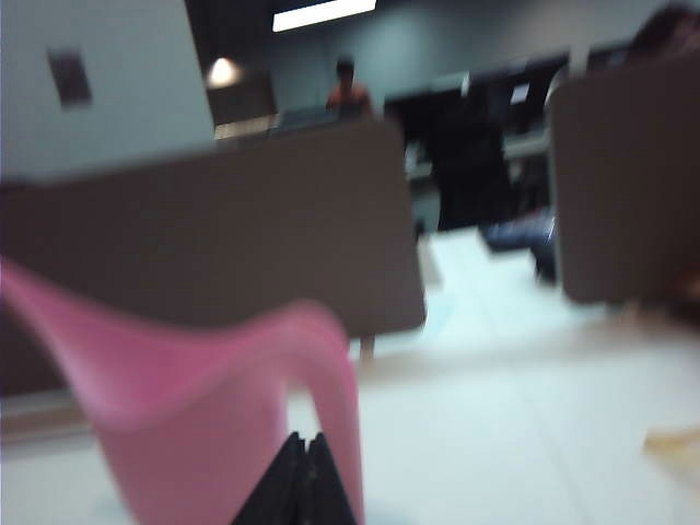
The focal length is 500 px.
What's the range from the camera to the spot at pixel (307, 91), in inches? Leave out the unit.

249.0

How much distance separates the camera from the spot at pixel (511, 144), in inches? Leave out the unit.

153.3

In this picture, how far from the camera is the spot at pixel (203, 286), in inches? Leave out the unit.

30.1

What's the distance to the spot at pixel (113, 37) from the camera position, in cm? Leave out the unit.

210.3

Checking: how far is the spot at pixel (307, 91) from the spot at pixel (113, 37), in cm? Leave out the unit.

441.1

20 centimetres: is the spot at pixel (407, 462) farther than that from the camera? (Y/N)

Y

